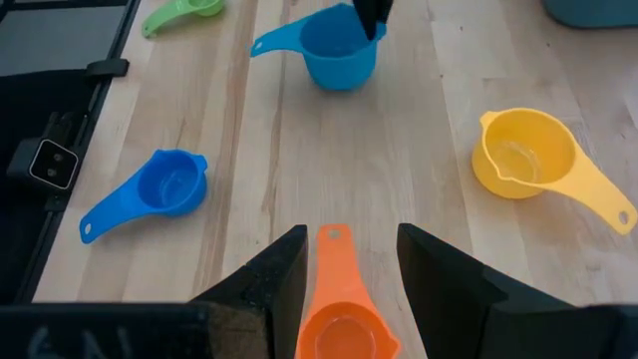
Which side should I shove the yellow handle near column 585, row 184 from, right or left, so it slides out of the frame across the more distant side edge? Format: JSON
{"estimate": "right"}
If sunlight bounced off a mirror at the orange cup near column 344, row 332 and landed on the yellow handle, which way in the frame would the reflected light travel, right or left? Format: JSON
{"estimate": "right"}
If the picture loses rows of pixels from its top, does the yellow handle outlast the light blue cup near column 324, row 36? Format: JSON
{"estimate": "yes"}
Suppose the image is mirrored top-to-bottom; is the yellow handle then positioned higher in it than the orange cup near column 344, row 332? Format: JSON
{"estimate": "no"}
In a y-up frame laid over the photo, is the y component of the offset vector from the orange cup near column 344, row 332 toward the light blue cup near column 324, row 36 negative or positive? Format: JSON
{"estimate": "positive"}
